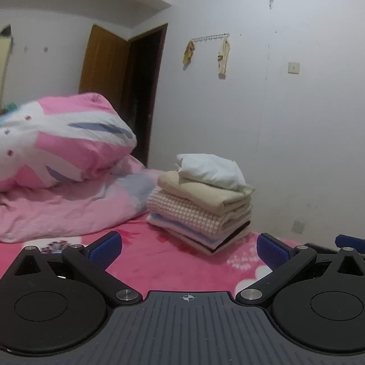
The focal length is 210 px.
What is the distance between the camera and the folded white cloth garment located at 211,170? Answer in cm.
59.1 centimeters
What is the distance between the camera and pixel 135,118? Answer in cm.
249.2 centimeters
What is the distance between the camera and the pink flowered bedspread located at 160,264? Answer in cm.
53.4 centimeters
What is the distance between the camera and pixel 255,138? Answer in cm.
140.8 centimeters
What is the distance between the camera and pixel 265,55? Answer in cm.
124.3 centimeters
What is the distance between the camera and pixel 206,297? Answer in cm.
6.3 centimeters
